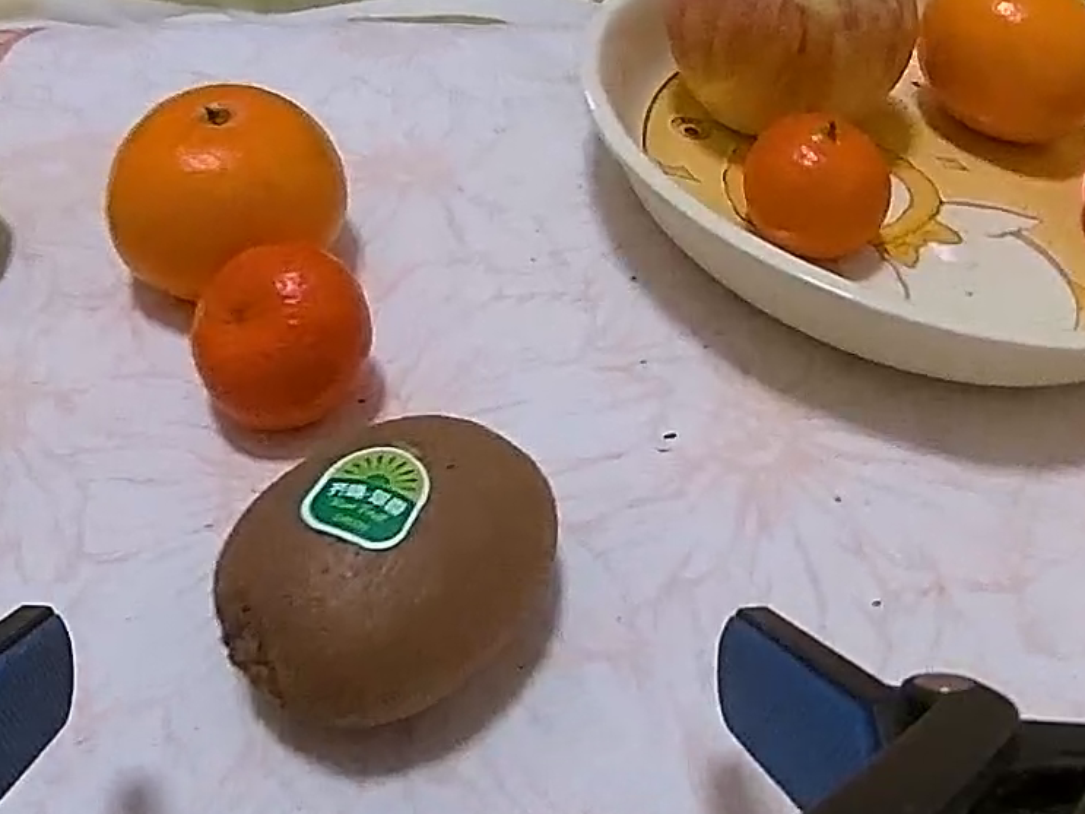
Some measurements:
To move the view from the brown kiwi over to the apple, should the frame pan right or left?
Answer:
right
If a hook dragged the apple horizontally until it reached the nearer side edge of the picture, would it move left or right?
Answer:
right
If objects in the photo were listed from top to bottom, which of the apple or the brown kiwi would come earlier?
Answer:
the apple
